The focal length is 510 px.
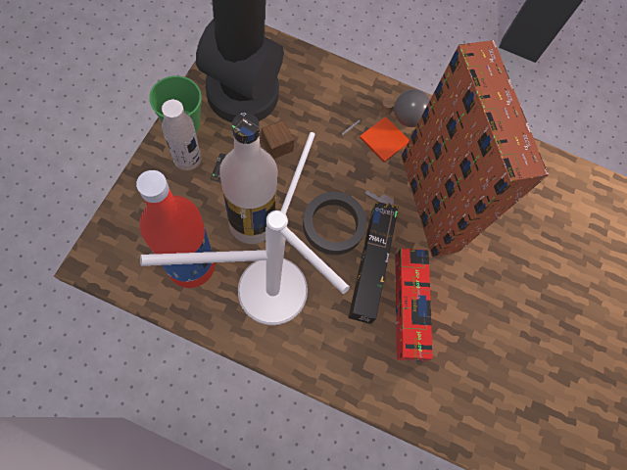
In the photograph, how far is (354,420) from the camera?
161.6 cm

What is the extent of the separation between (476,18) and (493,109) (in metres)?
1.870

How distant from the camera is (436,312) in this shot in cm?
82.1

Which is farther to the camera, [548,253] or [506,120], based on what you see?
[548,253]

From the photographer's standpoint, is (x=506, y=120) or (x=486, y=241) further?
(x=486, y=241)

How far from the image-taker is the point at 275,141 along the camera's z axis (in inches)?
33.57

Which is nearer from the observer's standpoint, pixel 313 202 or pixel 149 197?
pixel 149 197

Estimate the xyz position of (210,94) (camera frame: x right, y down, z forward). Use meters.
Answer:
(-0.179, -0.243, 0.881)

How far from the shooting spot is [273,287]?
0.738 m

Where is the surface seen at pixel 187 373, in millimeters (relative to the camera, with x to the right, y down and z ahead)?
(-401, 441, 1620)

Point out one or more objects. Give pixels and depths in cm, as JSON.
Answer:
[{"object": "bottle", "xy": [173, 229], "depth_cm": 60.1}, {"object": "box", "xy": [373, 263], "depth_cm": 79.4}]

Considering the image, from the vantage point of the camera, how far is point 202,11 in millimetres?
2107

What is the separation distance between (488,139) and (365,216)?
10.82 inches

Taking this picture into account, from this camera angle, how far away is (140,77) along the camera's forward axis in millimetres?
1973

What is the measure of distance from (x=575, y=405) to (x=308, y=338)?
1.407 ft

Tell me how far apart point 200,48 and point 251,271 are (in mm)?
360

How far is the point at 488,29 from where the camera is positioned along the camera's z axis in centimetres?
220.9

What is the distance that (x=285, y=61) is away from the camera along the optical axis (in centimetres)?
96.1
